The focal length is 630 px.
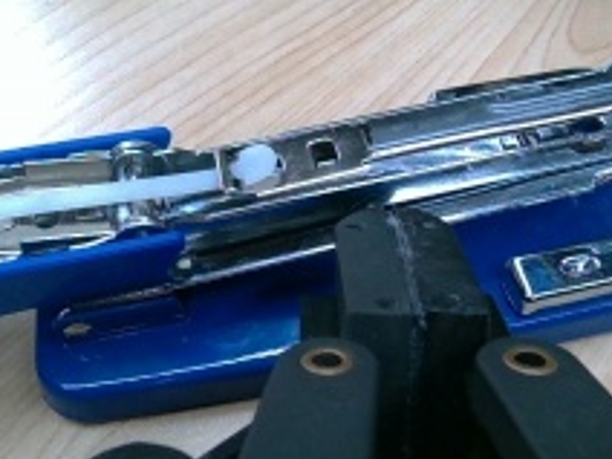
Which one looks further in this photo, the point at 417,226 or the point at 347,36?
the point at 347,36

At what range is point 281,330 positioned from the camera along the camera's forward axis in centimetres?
11.0

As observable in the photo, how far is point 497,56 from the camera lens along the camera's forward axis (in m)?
0.168

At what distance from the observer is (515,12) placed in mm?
178

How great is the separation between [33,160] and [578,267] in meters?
0.095

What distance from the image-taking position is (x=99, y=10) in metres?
0.186

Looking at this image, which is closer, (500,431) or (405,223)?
(500,431)

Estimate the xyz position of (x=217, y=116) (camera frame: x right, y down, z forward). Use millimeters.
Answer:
(-22, -28, 158)

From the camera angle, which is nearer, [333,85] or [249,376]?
[249,376]

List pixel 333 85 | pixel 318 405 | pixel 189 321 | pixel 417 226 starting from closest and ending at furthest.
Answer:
pixel 318 405
pixel 417 226
pixel 189 321
pixel 333 85

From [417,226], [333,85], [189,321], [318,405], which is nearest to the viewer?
[318,405]

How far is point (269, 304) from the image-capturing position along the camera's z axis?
11.3 cm

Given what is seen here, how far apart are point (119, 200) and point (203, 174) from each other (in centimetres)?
1.4

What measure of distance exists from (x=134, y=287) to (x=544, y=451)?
70mm

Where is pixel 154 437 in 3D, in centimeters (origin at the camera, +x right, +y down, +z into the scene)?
(-2.7, 3.7, 11.0)

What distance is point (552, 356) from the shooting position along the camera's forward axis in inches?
2.70

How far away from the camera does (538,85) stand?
0.114 m

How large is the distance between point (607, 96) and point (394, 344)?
0.230 feet

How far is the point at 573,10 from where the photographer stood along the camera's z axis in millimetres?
178

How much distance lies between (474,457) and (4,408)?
8.7cm

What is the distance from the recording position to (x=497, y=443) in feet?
0.203

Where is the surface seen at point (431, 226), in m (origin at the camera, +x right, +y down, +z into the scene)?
(0.018, 0.000, 0.088)

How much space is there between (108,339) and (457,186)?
6.6cm
